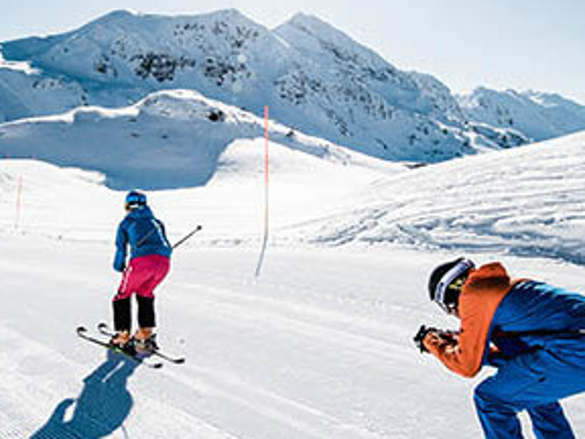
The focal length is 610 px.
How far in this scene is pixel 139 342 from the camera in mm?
6423

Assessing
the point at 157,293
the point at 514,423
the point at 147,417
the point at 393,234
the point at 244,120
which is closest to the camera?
the point at 514,423

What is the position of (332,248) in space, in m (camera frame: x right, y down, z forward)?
(0.71, 0.59, 12.26)

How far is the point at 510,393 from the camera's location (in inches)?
132

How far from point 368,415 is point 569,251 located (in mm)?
6100

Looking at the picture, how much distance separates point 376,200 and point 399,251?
4031mm

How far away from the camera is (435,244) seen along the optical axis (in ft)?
37.2

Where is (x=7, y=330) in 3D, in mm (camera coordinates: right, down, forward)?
(-3526, 1365, 7117)

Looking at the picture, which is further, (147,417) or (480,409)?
(147,417)

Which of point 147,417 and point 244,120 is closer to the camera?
point 147,417

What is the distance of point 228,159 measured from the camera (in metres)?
50.4

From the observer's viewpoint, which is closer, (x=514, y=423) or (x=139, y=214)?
(x=514, y=423)

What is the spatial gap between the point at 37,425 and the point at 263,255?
7745 millimetres

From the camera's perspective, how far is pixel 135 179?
4601 cm

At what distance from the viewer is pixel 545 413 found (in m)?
3.50

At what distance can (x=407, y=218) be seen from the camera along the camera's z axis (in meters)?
12.7

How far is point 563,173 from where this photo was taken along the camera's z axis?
1310 cm

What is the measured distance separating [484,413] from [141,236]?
4073 millimetres

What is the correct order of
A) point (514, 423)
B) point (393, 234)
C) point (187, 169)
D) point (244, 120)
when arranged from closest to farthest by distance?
point (514, 423)
point (393, 234)
point (187, 169)
point (244, 120)

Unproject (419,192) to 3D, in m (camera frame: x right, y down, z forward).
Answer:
(2.91, -0.64, 15.11)

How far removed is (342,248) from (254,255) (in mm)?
1703

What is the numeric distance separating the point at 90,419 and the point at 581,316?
3.50 m

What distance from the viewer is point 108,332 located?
23.1 feet
